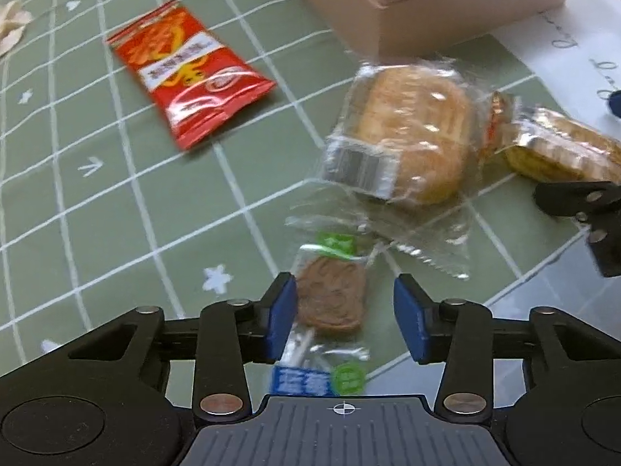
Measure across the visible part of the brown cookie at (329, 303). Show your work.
Actual span ≈ 3.3 cm
Opposite edges: (328, 333), (332, 257)
Span in the image = √((332 - 328)² + (333 - 257)²) = 76 px
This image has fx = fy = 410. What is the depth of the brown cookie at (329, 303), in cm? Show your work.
Distance from the camera = focal length × actual span / span in the image = 410 × 3.3 / 76 = 17.8 cm
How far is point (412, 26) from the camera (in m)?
0.22
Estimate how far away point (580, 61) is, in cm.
25.7
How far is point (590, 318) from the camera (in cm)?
17.0
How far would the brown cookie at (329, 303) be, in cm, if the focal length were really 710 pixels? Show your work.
Distance from the camera = focal length × actual span / span in the image = 710 × 3.3 / 76 = 30.8 cm
